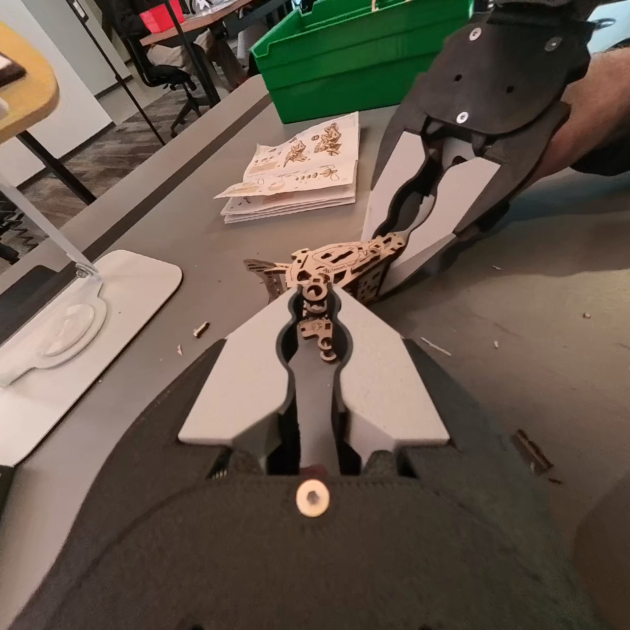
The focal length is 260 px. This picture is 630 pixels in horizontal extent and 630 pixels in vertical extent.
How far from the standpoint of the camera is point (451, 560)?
0.04 m

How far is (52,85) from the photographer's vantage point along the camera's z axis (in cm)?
20.9

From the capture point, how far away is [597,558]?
0.364ft

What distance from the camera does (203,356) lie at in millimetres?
88

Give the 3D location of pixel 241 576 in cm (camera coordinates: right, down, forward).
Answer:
(-1.1, 4.0, 4.0)

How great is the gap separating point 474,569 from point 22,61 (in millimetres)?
379

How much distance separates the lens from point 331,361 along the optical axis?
19.1 centimetres

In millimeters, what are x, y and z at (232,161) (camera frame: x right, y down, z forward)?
(-135, -252, 433)

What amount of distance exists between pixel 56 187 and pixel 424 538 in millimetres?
4317

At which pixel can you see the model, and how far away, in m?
[341,262], 0.171 m

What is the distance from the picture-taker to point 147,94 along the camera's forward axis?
411.3 cm

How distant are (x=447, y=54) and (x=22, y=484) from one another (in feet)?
1.35

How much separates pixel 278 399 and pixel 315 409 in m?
0.11

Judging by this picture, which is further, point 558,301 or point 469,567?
point 558,301

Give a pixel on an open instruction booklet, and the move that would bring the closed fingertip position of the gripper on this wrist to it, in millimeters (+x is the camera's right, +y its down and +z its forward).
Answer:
(300, 170), offset (-19, -170, 188)

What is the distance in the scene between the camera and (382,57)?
34.9 cm

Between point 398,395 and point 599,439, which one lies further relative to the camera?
point 599,439

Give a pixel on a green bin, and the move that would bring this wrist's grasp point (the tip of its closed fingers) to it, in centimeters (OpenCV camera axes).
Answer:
(341, 61), offset (3.6, -33.3, 21.1)

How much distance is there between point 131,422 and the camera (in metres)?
0.21

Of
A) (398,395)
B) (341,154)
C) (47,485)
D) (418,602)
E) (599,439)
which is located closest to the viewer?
(418,602)
